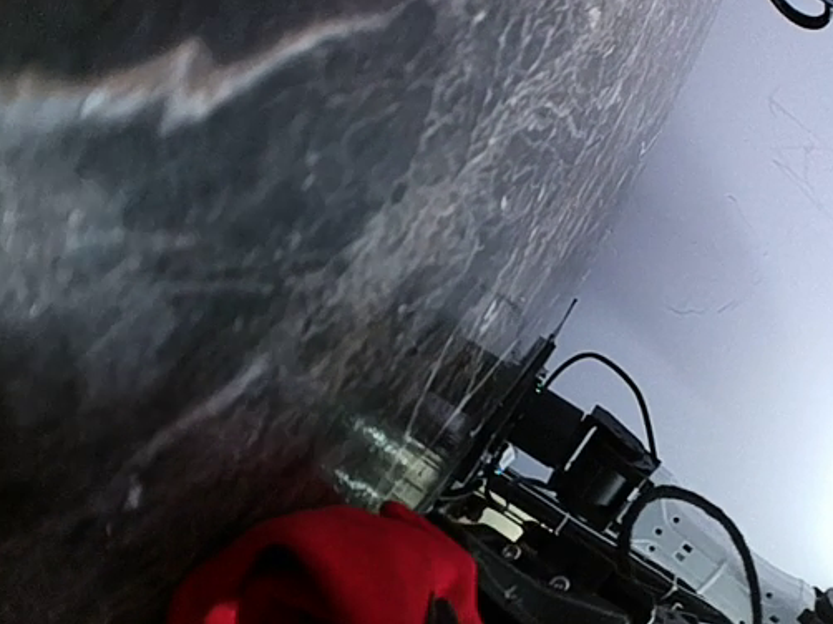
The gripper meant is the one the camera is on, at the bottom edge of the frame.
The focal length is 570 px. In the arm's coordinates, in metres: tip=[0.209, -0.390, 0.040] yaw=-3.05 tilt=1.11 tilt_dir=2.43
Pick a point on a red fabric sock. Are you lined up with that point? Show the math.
Red fabric sock: at (336, 583)
Where the gripper would land, going straight down: (279, 529)
Offset right in the picture ≈ 0.000 m
Offset up in the picture ≈ 0.019 m, after correcting for the viewing angle (in raw pixels, the point is below the landing spot)
Picture right, in the arm's axes = (cos(yaw), sin(yaw)) = (cos(-3.05), sin(-3.05)) = (-0.996, -0.091)
Picture up, in the arm's axes = (-sin(yaw), cos(yaw)) = (0.091, -0.996)
Move = offset right × picture right + offset up × picture up = 0.000 × (-0.996, -0.091) + 0.019 × (0.091, -0.996) = (0.002, -0.019) m
Target = tip + move = (0.209, -0.390) + (0.002, -0.019) = (0.211, -0.409) m
Distance to move = √(0.002² + (-0.019)²) = 0.019 m
Lined up (within 0.02 m)? 0.019 < 0.02, so yes
